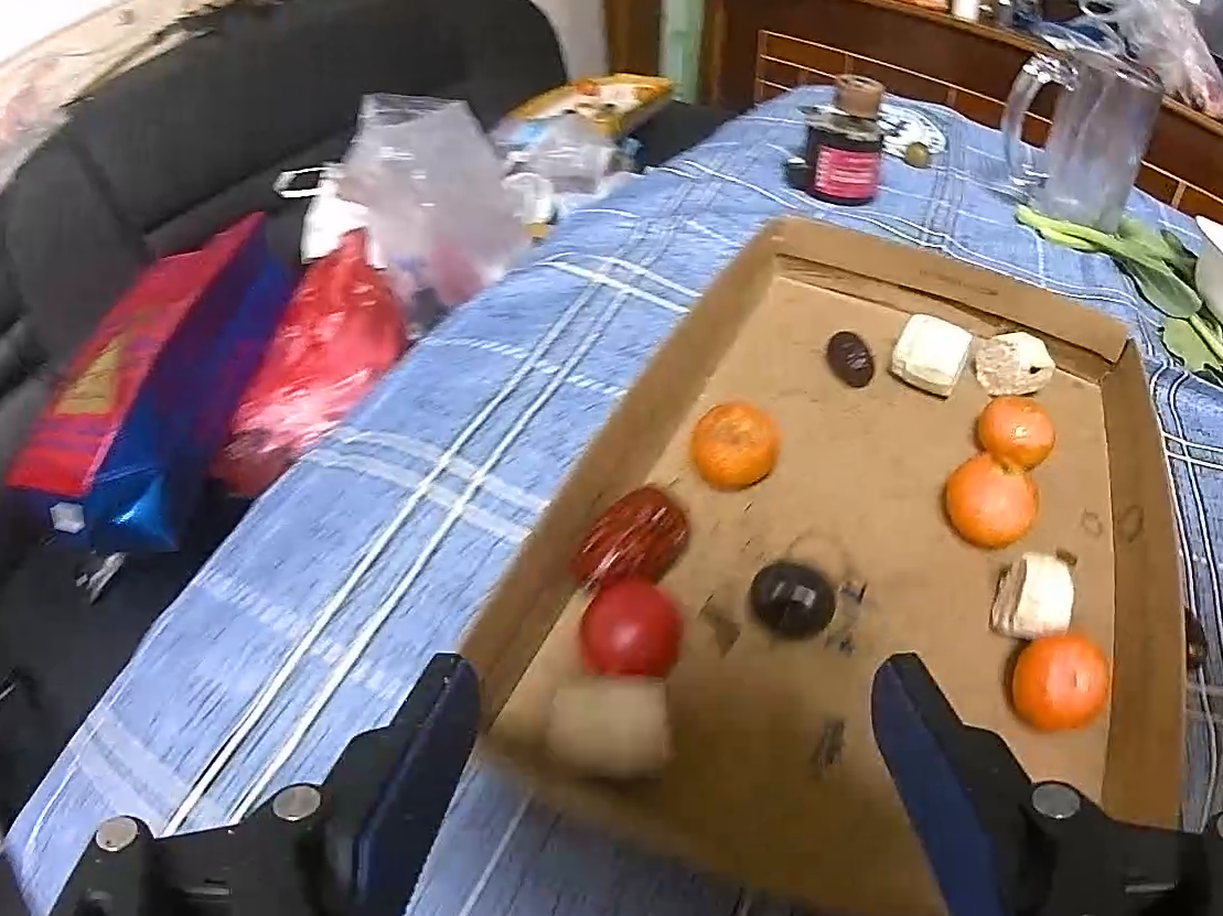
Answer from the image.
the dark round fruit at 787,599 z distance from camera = 201 mm.
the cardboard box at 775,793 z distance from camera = 178 mm.
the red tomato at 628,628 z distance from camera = 188 mm.
